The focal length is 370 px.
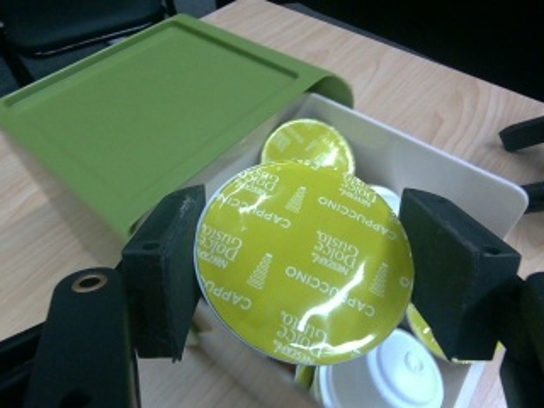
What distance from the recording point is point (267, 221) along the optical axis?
3.38 inches

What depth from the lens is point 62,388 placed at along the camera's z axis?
0.048m

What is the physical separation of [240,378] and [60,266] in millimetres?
163

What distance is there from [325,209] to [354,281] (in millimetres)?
18

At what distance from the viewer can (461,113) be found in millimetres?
386

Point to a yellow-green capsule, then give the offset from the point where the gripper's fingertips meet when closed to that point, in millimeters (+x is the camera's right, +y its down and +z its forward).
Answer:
(303, 259), offset (-2, 5, -31)

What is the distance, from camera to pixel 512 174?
0.331 meters

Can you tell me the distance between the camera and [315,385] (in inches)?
6.51

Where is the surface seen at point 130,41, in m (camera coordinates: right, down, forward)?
(-0.090, -0.103, 0.231)

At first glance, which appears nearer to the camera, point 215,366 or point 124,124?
point 124,124

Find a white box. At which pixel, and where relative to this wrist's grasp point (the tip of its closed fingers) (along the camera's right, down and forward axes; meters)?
[453, 170], offset (0.082, -0.024, 0.072)

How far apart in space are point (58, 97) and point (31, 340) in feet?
0.560

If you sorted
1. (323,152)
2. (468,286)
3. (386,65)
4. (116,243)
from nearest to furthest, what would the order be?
(468,286) < (116,243) < (323,152) < (386,65)

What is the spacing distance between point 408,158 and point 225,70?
0.114 m

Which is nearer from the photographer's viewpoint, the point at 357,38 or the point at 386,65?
the point at 386,65

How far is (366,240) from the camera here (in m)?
0.086

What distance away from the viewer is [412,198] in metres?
0.096

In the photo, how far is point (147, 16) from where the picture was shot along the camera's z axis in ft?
2.913

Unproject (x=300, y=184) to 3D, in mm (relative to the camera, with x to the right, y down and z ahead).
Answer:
(7, -5, 90)
